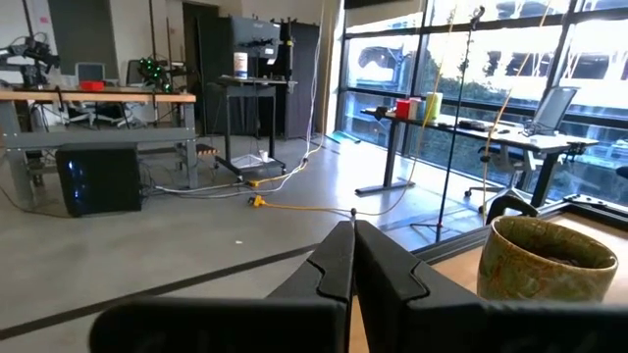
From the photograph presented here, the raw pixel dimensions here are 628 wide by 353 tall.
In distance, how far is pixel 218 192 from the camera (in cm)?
271.5

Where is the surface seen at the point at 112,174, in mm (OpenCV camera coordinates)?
(-1434, -40, 2213)

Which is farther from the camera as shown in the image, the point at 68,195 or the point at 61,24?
the point at 61,24

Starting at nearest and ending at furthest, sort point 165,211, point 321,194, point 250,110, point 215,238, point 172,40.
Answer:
point 215,238
point 165,211
point 321,194
point 250,110
point 172,40

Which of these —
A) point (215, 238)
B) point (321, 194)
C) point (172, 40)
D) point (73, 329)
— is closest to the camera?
point (73, 329)

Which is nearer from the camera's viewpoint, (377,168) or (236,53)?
(236,53)

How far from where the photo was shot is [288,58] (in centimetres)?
244.8

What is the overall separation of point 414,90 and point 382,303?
399.2cm

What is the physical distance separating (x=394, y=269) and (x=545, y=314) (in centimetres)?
3.7

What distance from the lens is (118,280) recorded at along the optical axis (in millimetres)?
1597

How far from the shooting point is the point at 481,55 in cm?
310.3

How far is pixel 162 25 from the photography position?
3.411 m

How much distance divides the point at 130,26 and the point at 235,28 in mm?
1665

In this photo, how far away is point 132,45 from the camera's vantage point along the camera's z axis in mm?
3334

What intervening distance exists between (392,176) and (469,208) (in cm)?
81.3

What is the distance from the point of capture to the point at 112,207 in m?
2.270

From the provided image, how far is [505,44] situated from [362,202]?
2.007 meters

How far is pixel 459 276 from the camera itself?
0.414 meters

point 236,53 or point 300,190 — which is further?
point 300,190

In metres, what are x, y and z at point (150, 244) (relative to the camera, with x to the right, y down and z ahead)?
(-1.011, 0.396, 1.924)

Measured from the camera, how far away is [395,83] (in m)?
3.949

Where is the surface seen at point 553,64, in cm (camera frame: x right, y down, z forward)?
(196.0, -95.5, 259.7)

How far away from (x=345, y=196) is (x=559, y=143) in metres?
1.518
